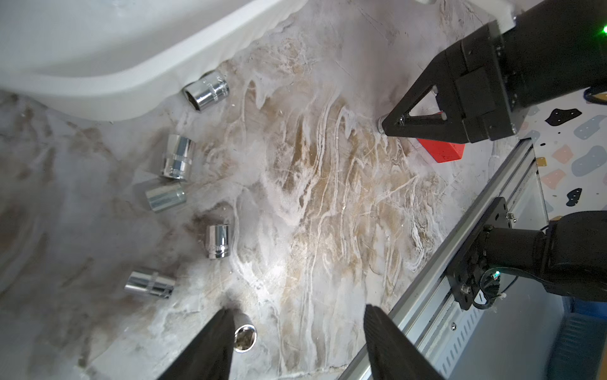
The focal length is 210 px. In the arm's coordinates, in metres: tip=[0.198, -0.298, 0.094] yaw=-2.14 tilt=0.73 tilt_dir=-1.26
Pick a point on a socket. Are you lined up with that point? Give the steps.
Socket: pixel (244, 333)
Where the gripper would land if lowered straight down: (248, 274)
Error right in the picture ≈ -0.009 m
Error up in the picture ≈ -0.027 m
Picture right, in the arm's axes = (cos(yaw), sin(yaw)) = (cos(-2.14), sin(-2.14)) = (-0.539, -0.842)
Picture up, in the arm's axes = (-sin(yaw), cos(yaw)) = (0.842, -0.539)
Move = error right × picture right + error up × picture up = -0.009 × (-0.539, -0.842) + (-0.027) × (0.842, -0.539) = (-0.018, 0.022) m
Target = tip + move = (0.198, -0.298) + (-0.018, 0.022) = (0.180, -0.276) m
Distance to move = √((-0.018)² + 0.022²) = 0.028 m
Lined up (within 0.02 m)? 0.028 ≥ 0.02, so no
